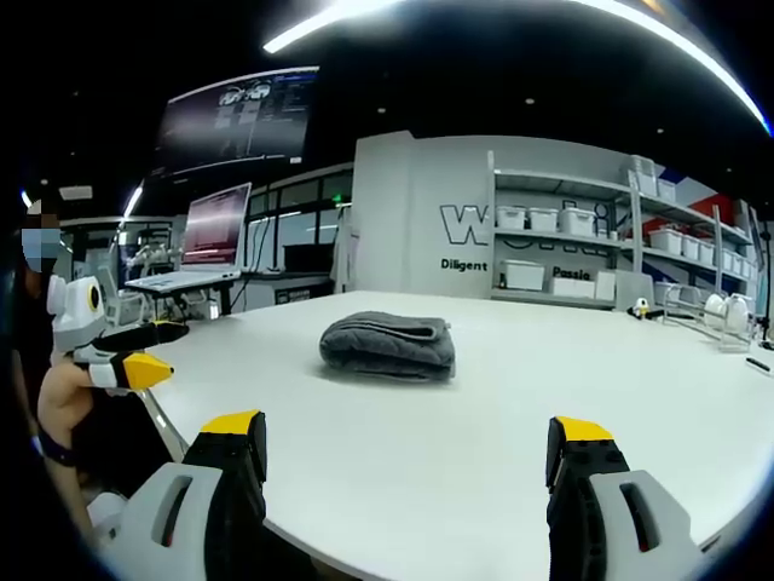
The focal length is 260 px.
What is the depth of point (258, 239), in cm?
417.7
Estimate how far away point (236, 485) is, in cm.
5.3
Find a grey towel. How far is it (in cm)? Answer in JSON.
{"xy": [377, 344], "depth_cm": 31.6}
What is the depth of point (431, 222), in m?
2.897
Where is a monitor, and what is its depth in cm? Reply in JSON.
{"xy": [215, 217], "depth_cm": 56.9}
